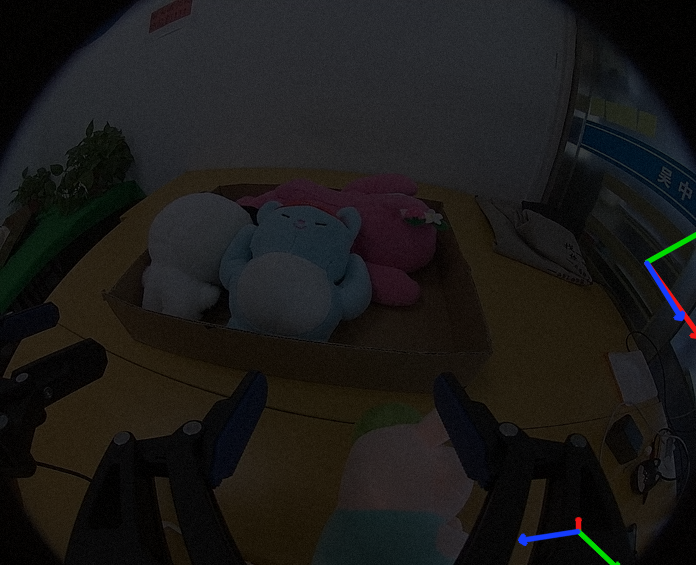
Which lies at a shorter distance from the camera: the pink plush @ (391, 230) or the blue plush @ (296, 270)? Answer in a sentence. The blue plush is in front.
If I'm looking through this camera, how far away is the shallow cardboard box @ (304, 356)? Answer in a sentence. The shallow cardboard box @ (304, 356) sits about 23.7 centimeters away.
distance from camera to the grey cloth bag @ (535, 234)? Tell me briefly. 50.2 centimeters.
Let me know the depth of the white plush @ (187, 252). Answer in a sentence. That's 26.8 centimeters.
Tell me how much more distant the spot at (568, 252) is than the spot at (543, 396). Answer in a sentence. The spot at (568, 252) sits 24.0 centimeters further back.
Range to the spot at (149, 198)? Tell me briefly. Close to 65.0 centimeters.
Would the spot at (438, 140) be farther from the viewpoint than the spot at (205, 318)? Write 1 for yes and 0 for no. 1
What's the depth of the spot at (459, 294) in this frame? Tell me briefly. Looks like 33.8 centimeters.
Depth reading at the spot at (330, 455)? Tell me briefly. 22.6 centimeters, roughly.
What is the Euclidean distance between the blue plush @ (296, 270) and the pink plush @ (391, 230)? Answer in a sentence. The distance is about 16.0 centimeters.
